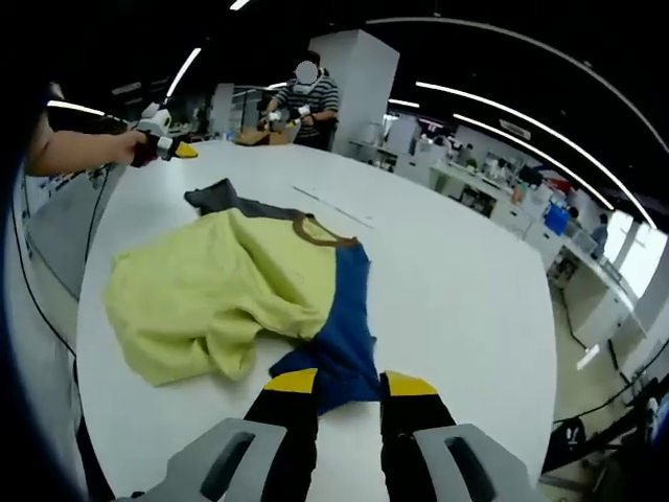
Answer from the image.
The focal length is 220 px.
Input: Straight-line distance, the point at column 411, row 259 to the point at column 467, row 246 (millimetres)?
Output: Estimated: 220 millimetres.
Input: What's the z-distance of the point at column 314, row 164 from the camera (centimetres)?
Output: 85.1 centimetres or so.
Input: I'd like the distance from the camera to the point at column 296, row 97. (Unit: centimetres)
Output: Approximately 123.5 centimetres.
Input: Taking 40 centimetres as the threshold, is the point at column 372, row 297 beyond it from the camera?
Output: no
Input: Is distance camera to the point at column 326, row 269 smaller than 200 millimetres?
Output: no
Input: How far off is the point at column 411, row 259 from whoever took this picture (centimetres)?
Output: About 38.1 centimetres from the camera.
